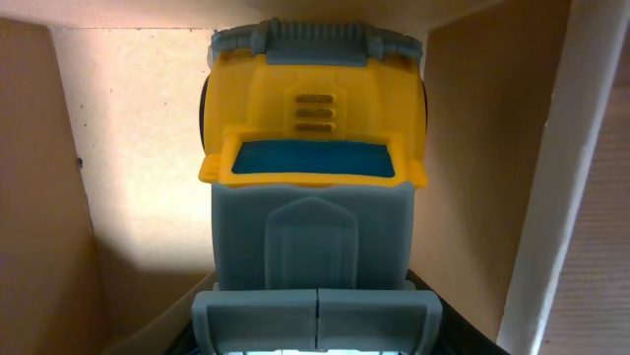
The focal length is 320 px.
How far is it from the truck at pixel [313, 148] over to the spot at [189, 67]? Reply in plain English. I get 11.8cm.
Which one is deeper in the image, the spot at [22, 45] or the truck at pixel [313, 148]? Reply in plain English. The spot at [22, 45] is further.
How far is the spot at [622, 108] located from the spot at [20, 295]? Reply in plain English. Close to 30.2cm.
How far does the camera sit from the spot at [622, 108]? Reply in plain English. It's about 16.6cm away.
